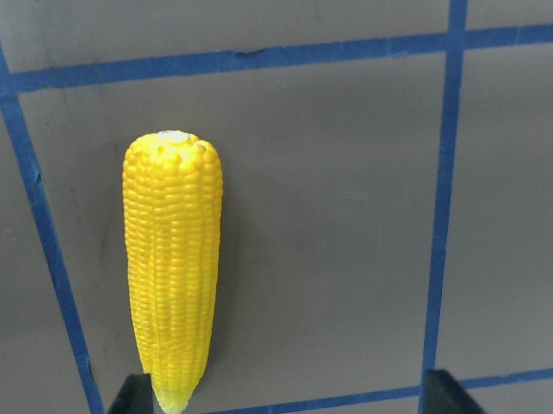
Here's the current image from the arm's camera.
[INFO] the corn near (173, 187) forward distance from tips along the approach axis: 5.4 cm.
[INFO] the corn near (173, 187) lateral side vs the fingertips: Left.
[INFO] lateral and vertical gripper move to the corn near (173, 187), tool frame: Left by 4.8 cm, up by 6.9 cm.
